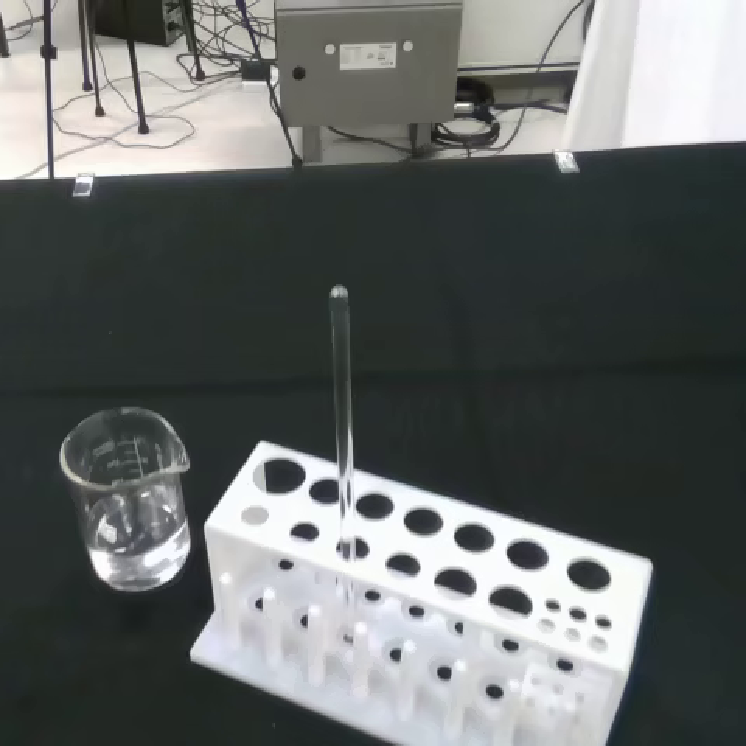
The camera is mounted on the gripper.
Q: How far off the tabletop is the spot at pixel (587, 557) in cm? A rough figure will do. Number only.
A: 9
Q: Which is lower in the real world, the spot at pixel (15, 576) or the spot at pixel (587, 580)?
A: spot at pixel (15, 576)
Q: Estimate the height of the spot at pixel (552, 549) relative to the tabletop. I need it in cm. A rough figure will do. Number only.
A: 9
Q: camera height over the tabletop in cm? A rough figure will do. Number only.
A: 49
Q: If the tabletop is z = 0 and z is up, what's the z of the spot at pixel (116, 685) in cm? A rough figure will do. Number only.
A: 0
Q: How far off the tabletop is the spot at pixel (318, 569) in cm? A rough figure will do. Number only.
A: 8
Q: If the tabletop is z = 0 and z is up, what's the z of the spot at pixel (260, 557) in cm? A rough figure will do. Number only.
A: 7
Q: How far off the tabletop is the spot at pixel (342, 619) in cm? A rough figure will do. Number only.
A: 2
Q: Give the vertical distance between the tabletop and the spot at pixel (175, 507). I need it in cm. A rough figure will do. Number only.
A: 5
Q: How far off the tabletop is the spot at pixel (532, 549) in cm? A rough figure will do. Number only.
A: 8
